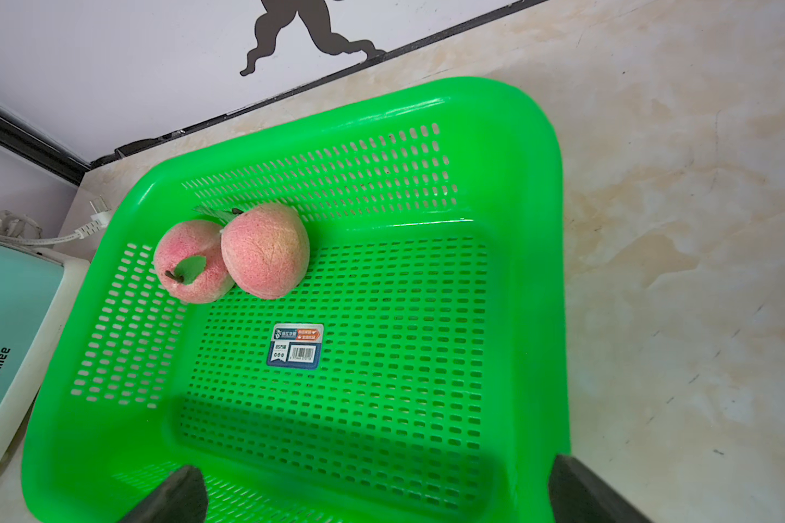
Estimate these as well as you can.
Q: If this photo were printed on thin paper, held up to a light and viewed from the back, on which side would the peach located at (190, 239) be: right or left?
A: right
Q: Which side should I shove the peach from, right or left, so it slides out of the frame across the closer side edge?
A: right
